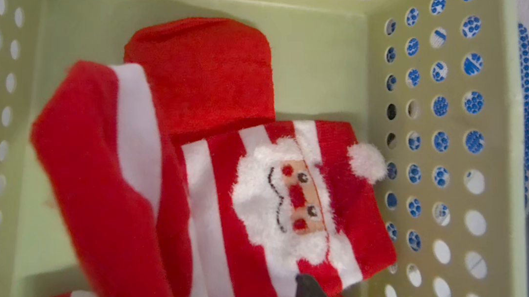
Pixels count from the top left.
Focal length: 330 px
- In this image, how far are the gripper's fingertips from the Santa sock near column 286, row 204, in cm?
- 6.7 centimeters
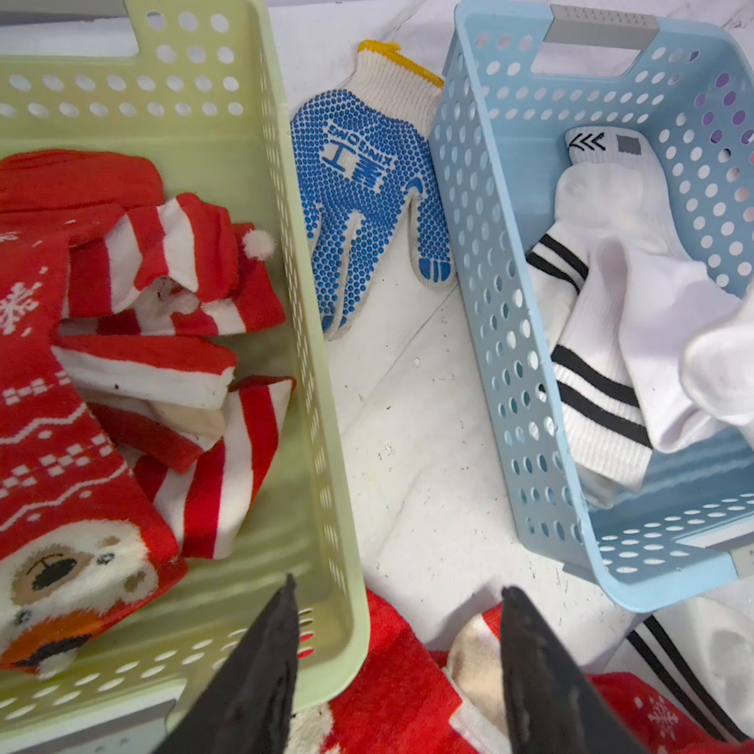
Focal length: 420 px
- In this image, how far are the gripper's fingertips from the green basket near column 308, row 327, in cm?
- 10.7 centimeters
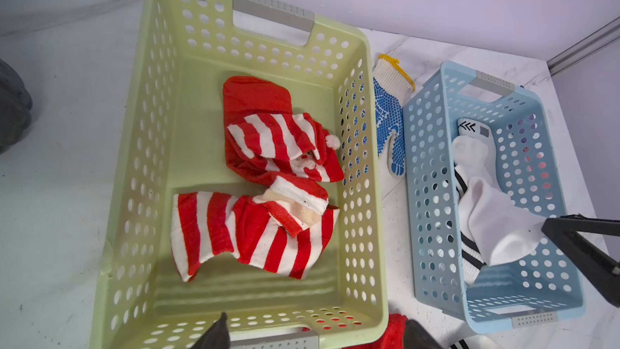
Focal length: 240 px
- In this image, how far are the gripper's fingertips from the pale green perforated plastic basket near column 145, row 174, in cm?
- 18.8 centimeters
